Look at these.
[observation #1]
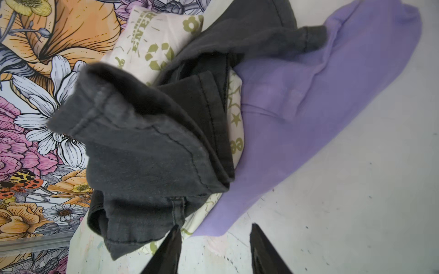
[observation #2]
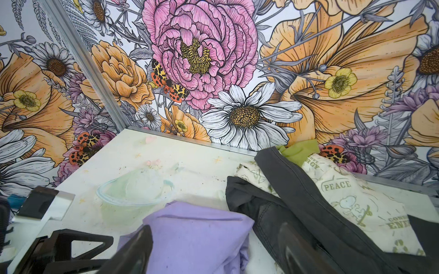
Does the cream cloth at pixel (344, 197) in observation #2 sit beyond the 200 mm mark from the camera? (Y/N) Y.
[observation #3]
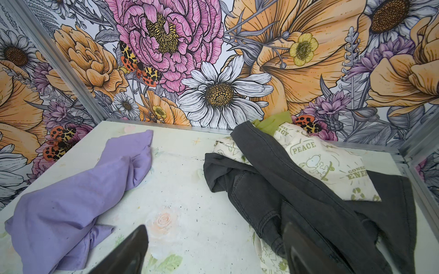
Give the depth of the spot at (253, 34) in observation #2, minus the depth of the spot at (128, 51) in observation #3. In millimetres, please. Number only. -144
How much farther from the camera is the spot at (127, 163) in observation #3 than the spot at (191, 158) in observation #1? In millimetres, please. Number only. 365
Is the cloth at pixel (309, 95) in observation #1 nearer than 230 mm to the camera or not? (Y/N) Y.
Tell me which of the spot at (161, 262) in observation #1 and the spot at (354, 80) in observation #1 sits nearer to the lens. spot at (161, 262) in observation #1
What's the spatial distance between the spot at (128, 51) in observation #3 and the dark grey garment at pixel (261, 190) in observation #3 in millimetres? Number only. 571
